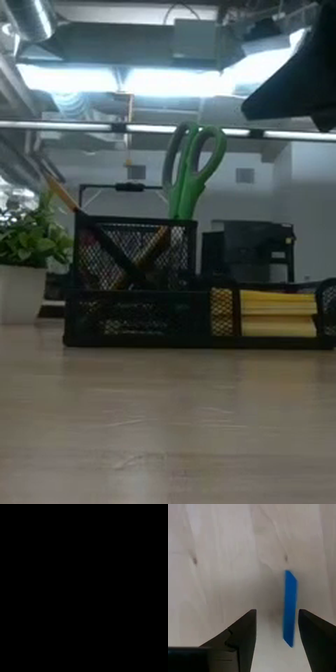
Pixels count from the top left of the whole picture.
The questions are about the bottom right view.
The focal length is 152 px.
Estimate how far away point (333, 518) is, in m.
0.100
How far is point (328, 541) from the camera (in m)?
0.102
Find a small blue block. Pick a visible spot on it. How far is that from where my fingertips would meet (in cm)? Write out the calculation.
Where the fingertips would meet: at (273, 616), depth ≈ 11.0 cm
Small blue block: at (290, 607), depth ≈ 11.2 cm
Ahead = object depth - fingertip depth = 11.2 - 11.0 = 0.2 cm
Right of the fingertips ≈ 1.3 cm
Down from the fingertips ≈ -0.6 cm
Straight-line distance = √(ahead² + right² + down²) = √(0.2² + 1.3² + (-0.6)²) = 1.4 cm
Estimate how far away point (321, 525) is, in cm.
10.1
